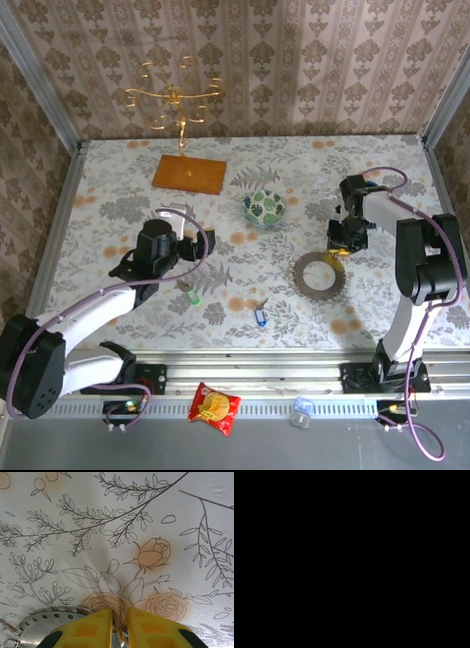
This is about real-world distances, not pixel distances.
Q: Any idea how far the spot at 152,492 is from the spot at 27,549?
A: 8.4 cm
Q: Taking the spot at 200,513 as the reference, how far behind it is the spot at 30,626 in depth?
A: 5.7 cm
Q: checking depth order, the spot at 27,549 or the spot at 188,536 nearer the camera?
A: The spot at 188,536
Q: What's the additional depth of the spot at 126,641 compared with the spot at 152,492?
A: 4.2 cm
